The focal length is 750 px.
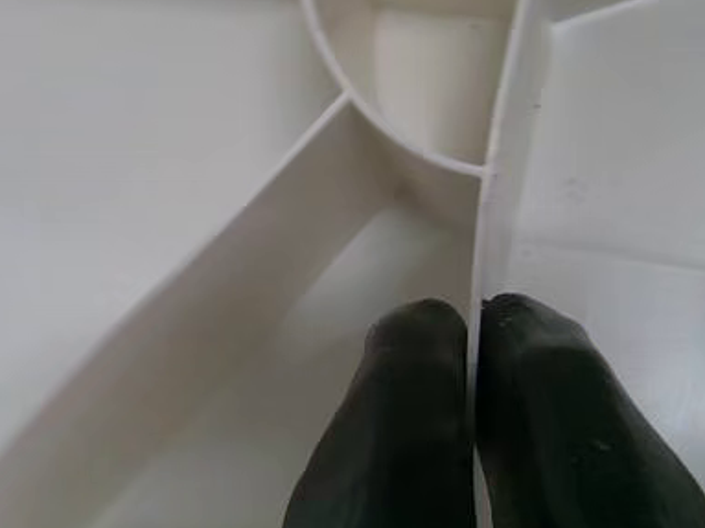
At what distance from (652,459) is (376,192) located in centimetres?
6.9

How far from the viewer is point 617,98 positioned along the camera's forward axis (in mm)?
117

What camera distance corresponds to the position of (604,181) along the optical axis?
0.12 meters

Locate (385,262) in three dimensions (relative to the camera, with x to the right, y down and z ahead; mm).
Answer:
(6, 0, 122)

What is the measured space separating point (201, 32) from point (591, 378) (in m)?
0.11

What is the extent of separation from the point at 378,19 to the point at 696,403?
8.0cm

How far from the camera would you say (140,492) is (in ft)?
0.40

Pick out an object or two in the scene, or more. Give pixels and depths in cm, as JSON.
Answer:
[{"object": "thin rib", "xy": [496, 184], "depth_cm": 10.5}]

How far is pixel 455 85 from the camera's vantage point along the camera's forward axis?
122mm

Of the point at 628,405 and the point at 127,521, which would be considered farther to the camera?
the point at 127,521

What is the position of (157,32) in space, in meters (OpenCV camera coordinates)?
(-0.037, -0.044, 0.147)

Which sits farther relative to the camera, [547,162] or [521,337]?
[547,162]

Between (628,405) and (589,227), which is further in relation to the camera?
(589,227)

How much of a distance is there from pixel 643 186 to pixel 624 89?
16 mm

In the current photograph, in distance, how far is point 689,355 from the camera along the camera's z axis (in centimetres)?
10.6

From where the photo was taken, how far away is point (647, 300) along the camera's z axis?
110mm

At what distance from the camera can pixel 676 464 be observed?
6.5 centimetres

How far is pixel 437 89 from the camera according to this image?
0.12 m
